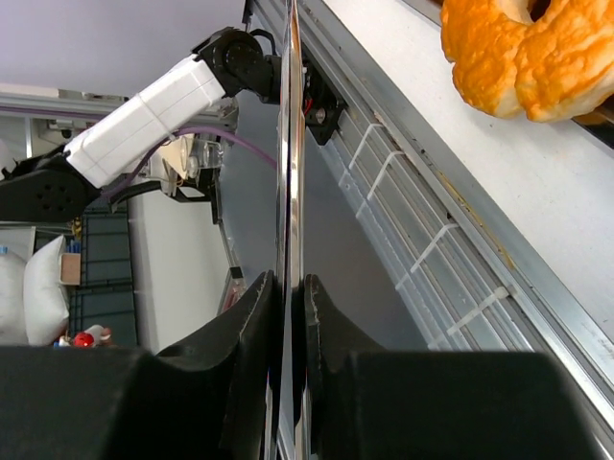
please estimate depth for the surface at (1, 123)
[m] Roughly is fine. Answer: approximately 0.81 m
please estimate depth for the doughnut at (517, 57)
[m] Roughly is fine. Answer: approximately 0.21 m
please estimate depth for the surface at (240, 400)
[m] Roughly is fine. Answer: approximately 0.07 m
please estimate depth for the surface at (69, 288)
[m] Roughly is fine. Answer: approximately 2.23 m
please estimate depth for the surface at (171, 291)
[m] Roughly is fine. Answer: approximately 2.47 m
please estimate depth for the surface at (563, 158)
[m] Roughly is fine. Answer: approximately 0.23 m
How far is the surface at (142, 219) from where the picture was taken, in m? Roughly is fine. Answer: approximately 2.76 m
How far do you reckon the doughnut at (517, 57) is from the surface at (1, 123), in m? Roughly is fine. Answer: approximately 1.00 m
